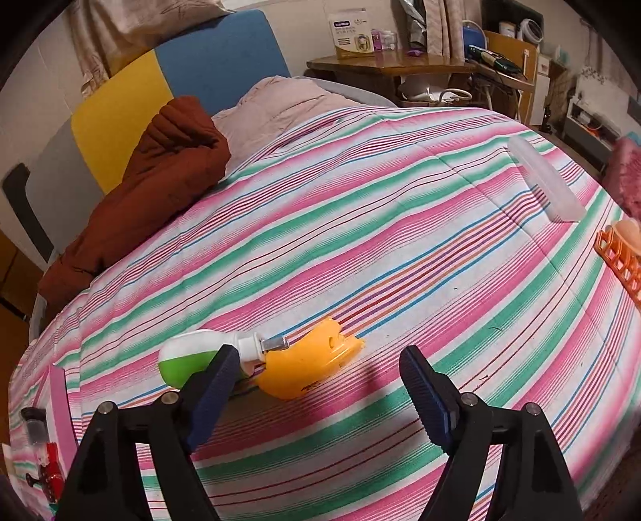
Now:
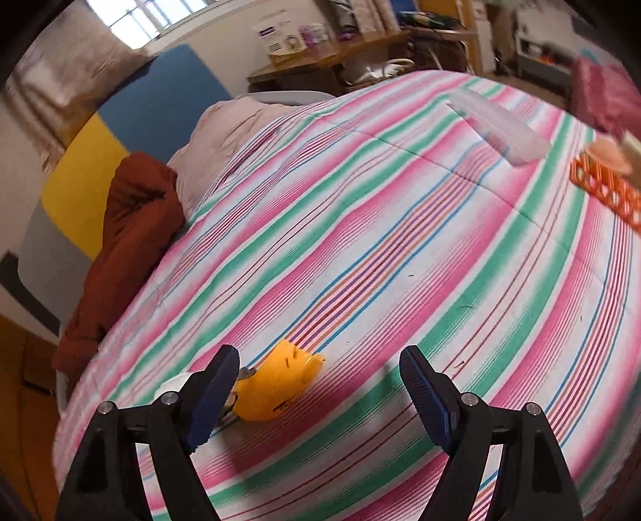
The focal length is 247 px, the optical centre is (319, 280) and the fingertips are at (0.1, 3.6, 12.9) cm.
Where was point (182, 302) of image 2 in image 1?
[206, 256]
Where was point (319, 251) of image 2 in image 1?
[371, 243]
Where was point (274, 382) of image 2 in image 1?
[305, 361]
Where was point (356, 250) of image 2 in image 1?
[409, 252]
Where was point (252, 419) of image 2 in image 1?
[273, 394]
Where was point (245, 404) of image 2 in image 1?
[268, 378]
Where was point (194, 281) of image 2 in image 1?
[223, 238]
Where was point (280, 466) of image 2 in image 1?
[293, 449]
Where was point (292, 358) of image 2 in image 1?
[336, 338]
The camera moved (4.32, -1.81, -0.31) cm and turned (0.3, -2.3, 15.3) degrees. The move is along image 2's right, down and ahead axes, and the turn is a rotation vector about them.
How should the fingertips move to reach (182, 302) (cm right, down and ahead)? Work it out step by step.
In image 1: (206, 256)
Lens distortion: too large to triangulate
Depth: about 24.6 cm
Right of the camera: about -15.3 cm
Down from the camera: about 2.4 cm
From the fingertips = (right, down, depth) - fingertips = (-15.3, 2.4, 24.6) - (0.1, 3.6, 12.9) = (-15.4, -1.2, 11.7) cm
If I closed now, would that point be between the fingertips? no
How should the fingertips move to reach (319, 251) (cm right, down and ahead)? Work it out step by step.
In image 1: (371, 243)
Lens distortion: small
Corrected for the turn = (371, 243) rotated by (-0.3, 2.3, -15.3) degrees = (370, 230)
Shift in x = 370 - 319 = 51 px
Pixels from centre = 370 - 319 = 51 px
Depth = (focal length * move right - pixels from centre * move ahead) / shift = (247 * 4.32 - 51 * (-0.31)) / 51 = (1067.04 - (-15.81)) / 51 = 1082.85 / 51 = 21.2 cm
Right of the camera = (x - centre x) * depth / focal length = (319 - 319) * 21.2 / 247 = 0.0 cm
Down from the camera = (y - centre y) * depth / focal length = (251 - 280) * 21.2 / 247 = -2.5 cm
From the fingertips = (right, down, depth) - fingertips = (0.0, -2.5, 21.2) - (0.1, 3.6, 12.9) = (-0.1, -6.1, 8.3) cm
If I closed now, would that point be between the fingertips? no
